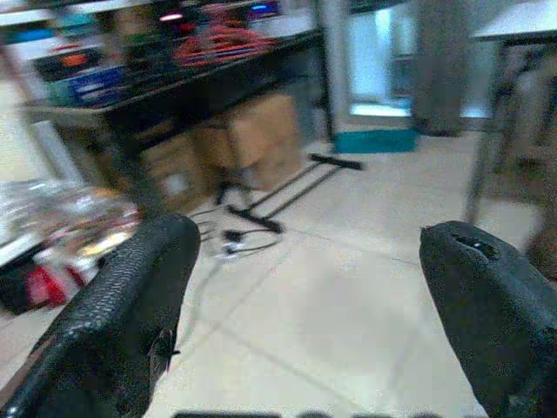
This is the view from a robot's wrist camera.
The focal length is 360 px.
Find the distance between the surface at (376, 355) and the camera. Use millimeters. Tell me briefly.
The surface at (376, 355) sits 967 millimeters from the camera.

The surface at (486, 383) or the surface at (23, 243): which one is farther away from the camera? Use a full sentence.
Measured from the camera, the farther of the surface at (486, 383) and the surface at (23, 243) is the surface at (23, 243).

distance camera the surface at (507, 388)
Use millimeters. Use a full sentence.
Seen from the camera, the surface at (507, 388) lies at a depth of 66 millimeters.

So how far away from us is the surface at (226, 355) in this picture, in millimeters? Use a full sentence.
From the lens, the surface at (226, 355) is about 1039 millimeters away.

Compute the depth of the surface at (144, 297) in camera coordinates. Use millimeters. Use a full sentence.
In camera coordinates, the surface at (144, 297) has a depth of 68 millimeters.

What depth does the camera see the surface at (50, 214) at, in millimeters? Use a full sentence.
Looking through the camera, the surface at (50, 214) is about 1108 millimeters away.

